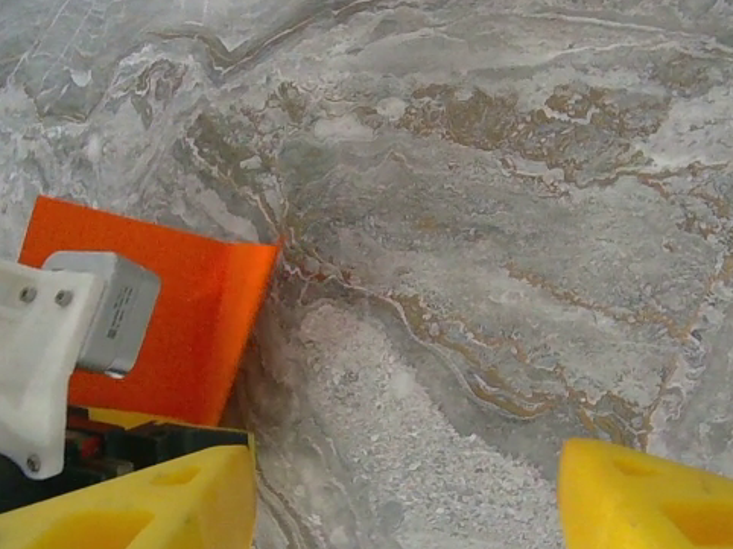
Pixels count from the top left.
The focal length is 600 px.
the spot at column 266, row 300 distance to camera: 319 mm.
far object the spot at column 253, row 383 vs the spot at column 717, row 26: The spot at column 253, row 383.
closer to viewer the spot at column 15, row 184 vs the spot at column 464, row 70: The spot at column 464, row 70.
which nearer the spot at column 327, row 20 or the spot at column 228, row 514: The spot at column 228, row 514.
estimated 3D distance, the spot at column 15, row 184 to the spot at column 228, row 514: 483 mm.
